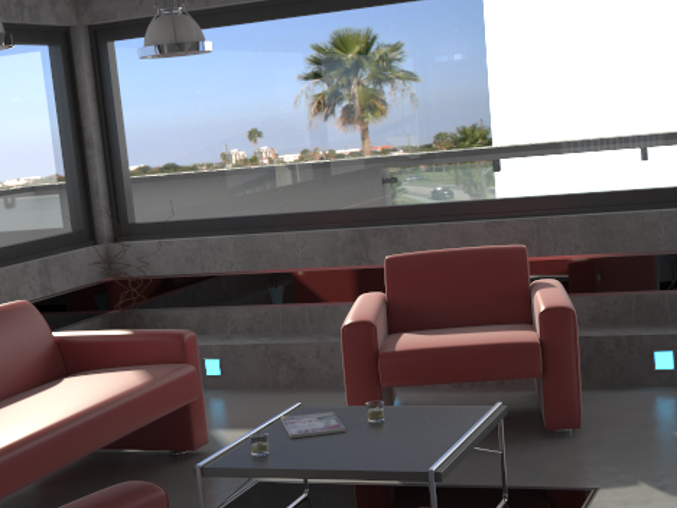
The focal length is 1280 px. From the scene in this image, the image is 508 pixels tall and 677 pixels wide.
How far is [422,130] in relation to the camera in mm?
8267

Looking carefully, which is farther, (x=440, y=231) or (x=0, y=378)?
(x=440, y=231)

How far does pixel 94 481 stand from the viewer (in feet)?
20.8

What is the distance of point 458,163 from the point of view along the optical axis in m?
8.21

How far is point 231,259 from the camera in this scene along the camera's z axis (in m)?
8.65

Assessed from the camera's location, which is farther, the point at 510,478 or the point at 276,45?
the point at 276,45

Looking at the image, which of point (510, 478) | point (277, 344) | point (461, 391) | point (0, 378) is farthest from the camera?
point (277, 344)

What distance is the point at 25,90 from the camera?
845 centimetres

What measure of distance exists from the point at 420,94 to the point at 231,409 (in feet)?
7.62

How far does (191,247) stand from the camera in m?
8.75

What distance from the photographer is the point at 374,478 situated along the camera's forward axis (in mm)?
4568

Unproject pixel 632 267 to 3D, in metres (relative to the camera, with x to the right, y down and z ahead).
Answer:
(1.75, 0.09, 7.72)

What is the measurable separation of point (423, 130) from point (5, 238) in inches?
108

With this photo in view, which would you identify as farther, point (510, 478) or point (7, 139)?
point (7, 139)

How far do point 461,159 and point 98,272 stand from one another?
2.63m

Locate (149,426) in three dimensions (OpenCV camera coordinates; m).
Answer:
(-1.00, 0.91, 6.70)

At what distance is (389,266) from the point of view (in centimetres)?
728

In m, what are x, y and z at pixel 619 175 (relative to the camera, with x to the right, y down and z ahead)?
(1.69, -0.47, 7.87)

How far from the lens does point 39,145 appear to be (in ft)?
28.1

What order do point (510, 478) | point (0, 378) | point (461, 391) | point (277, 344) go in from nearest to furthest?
point (510, 478) → point (0, 378) → point (461, 391) → point (277, 344)

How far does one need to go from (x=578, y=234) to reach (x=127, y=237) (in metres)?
3.18

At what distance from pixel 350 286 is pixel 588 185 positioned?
1.63 metres

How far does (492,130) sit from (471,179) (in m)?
0.33
